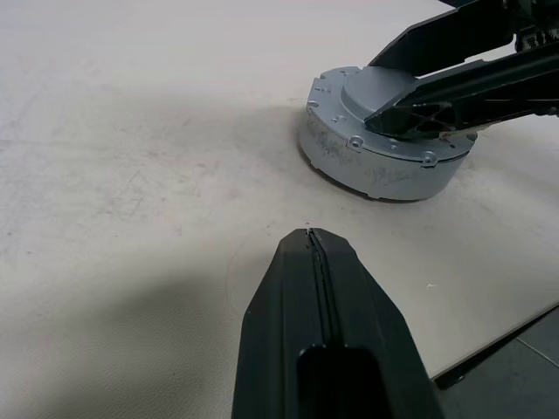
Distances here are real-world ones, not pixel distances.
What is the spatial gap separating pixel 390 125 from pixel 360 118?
0.74 inches

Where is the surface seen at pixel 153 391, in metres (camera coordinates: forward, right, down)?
(0.097, -0.036, 0.052)

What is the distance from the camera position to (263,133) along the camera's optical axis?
20.1cm

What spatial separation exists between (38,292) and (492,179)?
23.4 cm

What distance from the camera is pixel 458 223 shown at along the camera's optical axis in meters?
0.174

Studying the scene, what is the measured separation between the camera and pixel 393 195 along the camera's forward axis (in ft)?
0.559

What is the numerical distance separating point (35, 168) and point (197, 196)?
7.3cm

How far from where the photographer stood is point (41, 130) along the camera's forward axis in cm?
17.0

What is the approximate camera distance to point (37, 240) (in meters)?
0.127

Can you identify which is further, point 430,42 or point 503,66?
point 430,42

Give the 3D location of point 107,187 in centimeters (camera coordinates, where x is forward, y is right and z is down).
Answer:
(15.2, -7.6, -1.0)

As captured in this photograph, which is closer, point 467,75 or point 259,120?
point 467,75

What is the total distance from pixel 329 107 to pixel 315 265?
0.121 m

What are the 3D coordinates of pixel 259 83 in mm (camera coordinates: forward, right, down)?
(242, -14, -90)

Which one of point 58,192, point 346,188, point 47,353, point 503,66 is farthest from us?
point 346,188

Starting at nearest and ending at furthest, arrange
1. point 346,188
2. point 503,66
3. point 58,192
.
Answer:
point 503,66, point 58,192, point 346,188

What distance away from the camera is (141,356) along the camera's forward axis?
0.340ft

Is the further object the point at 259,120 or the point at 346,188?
the point at 259,120

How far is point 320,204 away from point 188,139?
80mm

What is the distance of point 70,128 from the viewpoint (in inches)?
6.88

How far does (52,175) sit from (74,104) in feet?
0.197

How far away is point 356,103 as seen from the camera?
0.559 feet

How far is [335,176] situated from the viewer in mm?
174
